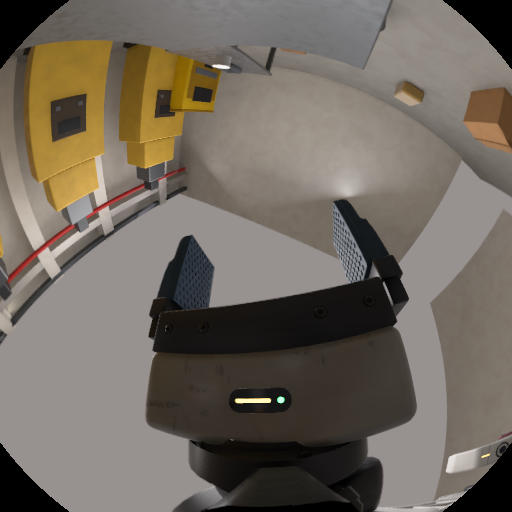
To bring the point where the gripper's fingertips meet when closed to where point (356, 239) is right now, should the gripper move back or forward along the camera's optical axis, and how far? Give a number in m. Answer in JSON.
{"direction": "back", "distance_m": 0.047}

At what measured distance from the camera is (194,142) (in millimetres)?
4648

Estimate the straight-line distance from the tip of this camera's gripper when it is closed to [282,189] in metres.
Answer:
4.872

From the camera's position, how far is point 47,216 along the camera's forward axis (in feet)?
6.444

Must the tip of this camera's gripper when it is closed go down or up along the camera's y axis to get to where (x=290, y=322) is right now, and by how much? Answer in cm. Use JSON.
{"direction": "down", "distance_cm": 3.5}

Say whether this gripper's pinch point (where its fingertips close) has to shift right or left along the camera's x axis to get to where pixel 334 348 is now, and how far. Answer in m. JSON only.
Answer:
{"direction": "right", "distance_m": 0.017}

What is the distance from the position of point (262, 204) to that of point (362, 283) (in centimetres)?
525.5

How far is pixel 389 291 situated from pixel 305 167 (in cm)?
469.3

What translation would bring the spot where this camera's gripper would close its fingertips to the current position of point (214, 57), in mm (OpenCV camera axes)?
(-440, -2059, 1048)

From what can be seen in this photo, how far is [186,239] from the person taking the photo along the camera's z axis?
0.405 ft

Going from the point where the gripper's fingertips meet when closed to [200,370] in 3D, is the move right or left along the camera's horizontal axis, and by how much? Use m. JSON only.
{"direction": "left", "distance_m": 0.026}

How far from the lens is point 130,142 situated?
8.059 feet

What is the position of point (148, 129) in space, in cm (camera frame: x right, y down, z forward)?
(-171.7, -202.1, 223.7)

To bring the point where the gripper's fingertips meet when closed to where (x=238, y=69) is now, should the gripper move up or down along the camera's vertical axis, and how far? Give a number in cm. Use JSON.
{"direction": "up", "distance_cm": 223.8}

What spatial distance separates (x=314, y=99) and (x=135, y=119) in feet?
11.673

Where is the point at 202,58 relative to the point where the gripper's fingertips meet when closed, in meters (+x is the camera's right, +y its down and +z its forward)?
(-0.588, -2.134, 1.080)

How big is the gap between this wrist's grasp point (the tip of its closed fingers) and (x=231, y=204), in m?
5.606

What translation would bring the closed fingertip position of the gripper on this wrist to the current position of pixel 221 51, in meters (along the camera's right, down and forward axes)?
(-0.322, -1.854, 0.865)

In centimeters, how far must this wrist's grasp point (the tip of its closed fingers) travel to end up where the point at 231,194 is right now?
548.7

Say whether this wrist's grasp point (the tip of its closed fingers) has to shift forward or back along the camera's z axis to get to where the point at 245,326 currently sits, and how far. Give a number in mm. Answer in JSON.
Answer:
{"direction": "back", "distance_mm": 67}
